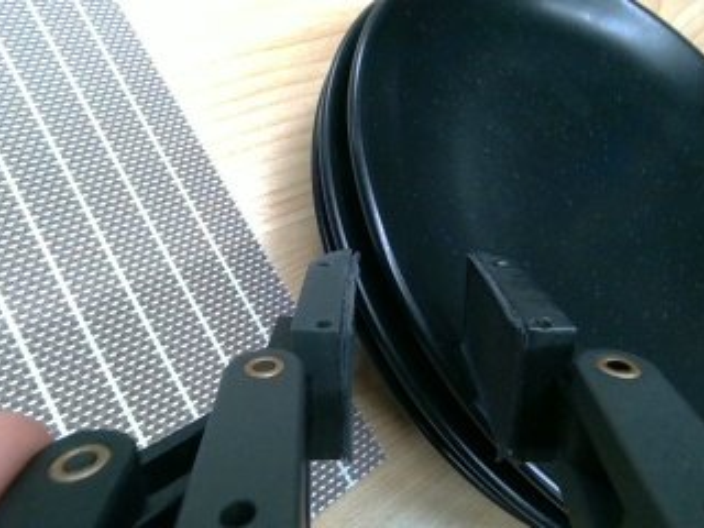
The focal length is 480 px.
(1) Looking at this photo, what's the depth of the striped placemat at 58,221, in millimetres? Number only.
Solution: 127
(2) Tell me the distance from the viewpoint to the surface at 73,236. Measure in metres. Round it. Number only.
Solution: 0.13
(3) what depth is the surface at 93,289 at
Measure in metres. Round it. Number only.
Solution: 0.12
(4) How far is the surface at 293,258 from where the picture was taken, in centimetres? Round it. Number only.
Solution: 15
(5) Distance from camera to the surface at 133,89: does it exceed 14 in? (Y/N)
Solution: N
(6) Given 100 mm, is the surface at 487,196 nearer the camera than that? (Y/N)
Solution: N
